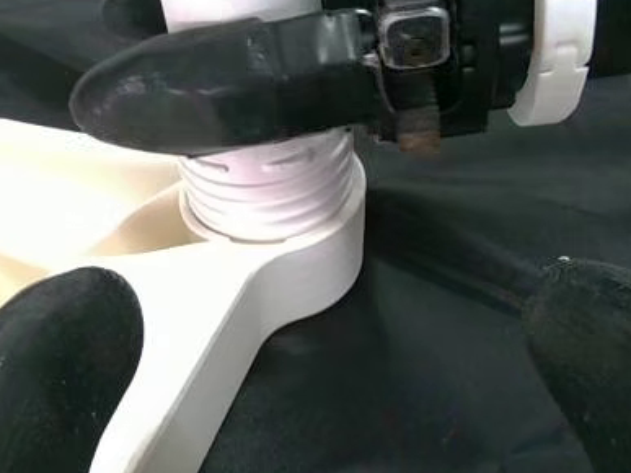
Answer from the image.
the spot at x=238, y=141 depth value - 14.4 cm
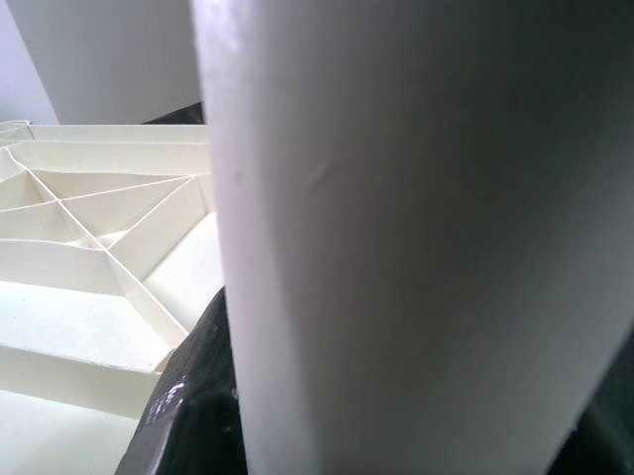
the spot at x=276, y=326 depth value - 5.6 cm
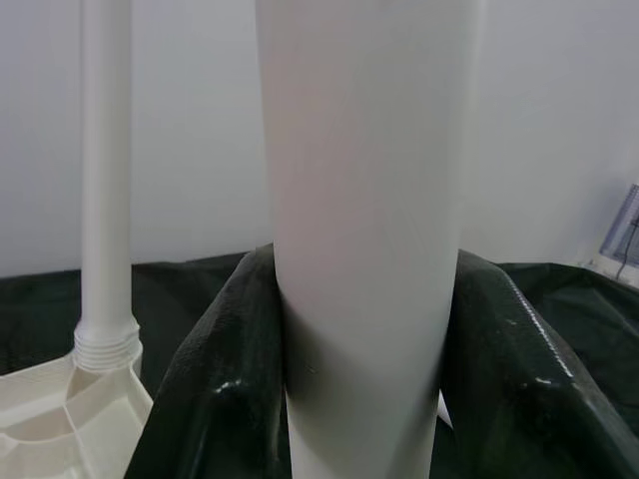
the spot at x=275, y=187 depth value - 6.7 cm
